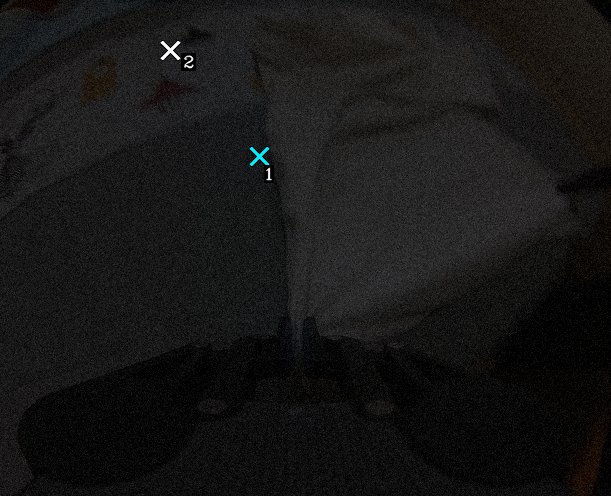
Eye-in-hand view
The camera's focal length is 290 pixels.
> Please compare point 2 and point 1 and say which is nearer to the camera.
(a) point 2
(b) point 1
(b)
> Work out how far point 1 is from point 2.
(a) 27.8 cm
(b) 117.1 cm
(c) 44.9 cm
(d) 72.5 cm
(a)
